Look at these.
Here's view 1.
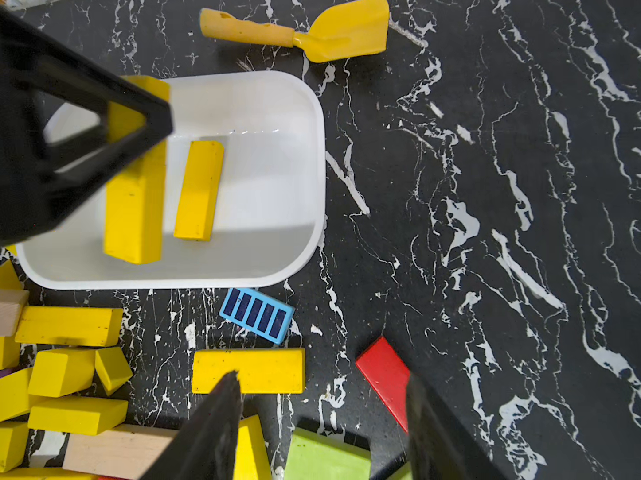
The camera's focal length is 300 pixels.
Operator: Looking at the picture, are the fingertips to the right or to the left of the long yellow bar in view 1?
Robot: Right
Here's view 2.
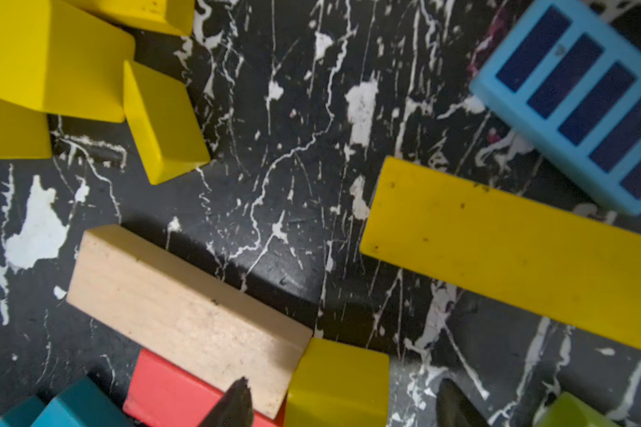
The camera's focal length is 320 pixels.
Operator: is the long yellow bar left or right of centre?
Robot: Right
